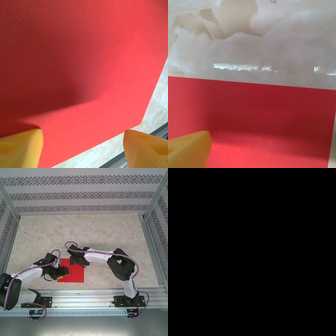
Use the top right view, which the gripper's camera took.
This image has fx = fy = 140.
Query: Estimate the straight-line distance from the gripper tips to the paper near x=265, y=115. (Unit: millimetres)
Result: 16 millimetres
